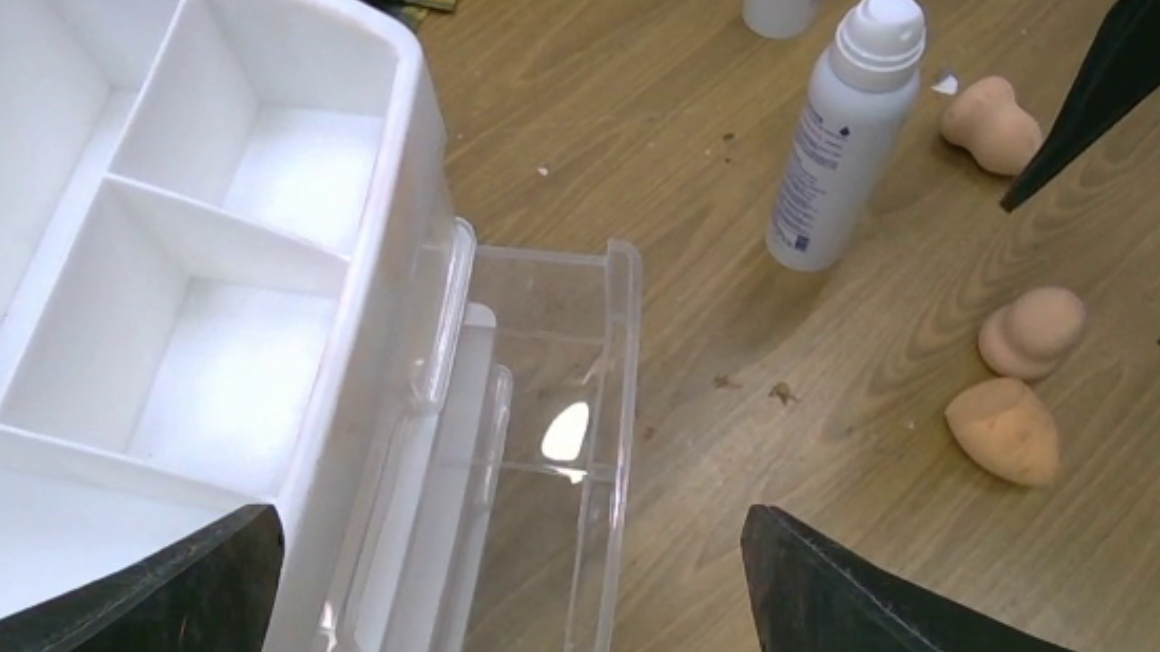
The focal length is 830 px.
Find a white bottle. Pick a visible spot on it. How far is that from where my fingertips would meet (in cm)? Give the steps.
Where the fingertips would meet: at (509, 526), depth: about 14.9 cm
White bottle: at (865, 79), depth: about 32.1 cm
Ahead = object depth - fingertip depth = 32.1 - 14.9 = 17.2 cm
Right of the fingertips: about 13.2 cm
Down from the fingertips: about -15.3 cm
Total distance = sqrt(ahead^2 + right^2 + down^2) = sqrt(17.2^2 + 13.2^2 + (-15.3)^2) = 26.5 cm
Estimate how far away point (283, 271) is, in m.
0.223
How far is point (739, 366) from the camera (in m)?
0.428
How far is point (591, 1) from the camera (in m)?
0.525
